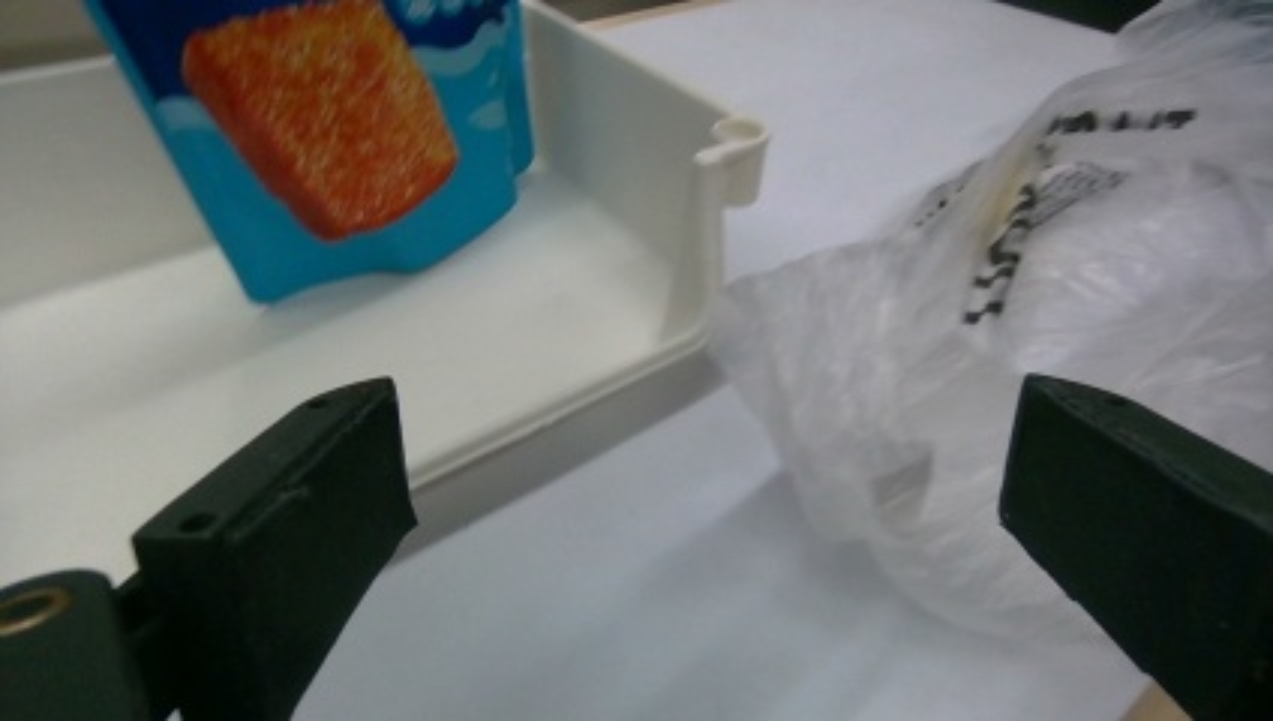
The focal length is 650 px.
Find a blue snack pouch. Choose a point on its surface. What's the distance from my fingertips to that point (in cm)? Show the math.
Where the fingertips would meet: at (692, 403), depth ≈ 11.4 cm
Blue snack pouch: at (337, 112), depth ≈ 23.5 cm
Forward = object depth - fingertip depth = 23.5 - 11.4 = 12.1 cm
Right of the fingertips ≈ -11.8 cm
Down from the fingertips ≈ -9.7 cm
Distance = √(forward² + right² + down²) = √(12.1² + (-11.8)² + (-9.7)²) = 19.5 cm
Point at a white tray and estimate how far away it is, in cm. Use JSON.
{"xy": [151, 368], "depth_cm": 24.7}
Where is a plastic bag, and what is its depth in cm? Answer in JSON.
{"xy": [1076, 265], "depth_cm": 22.6}
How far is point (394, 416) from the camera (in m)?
0.09
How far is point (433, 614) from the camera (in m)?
0.19
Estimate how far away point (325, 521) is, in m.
0.07
